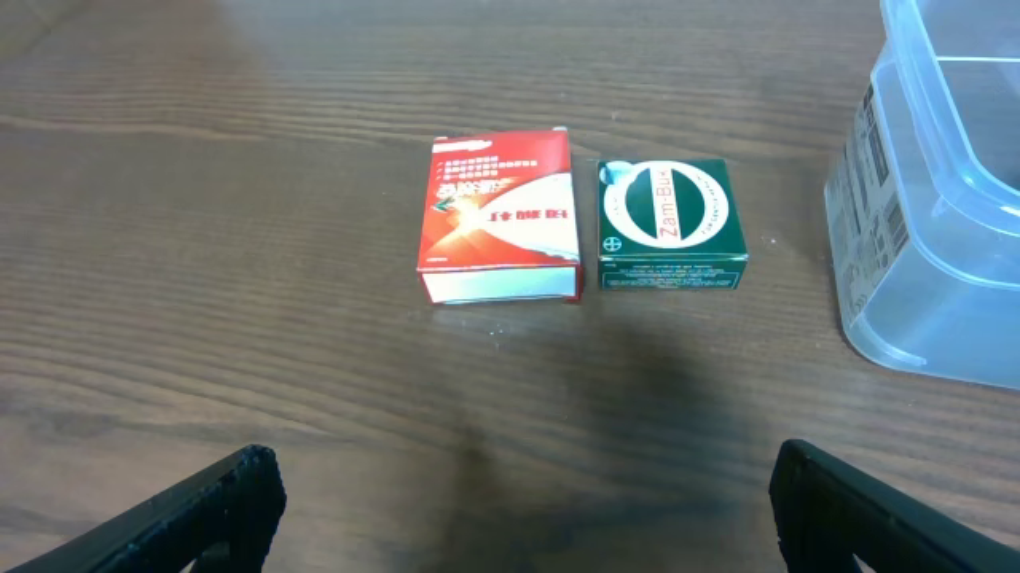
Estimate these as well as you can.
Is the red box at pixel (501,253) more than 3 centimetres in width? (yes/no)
Yes
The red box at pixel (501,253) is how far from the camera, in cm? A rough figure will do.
23 centimetres
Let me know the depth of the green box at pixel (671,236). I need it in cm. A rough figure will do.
23 centimetres
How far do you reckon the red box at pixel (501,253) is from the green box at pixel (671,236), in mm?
75 millimetres
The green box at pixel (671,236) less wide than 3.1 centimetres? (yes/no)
No
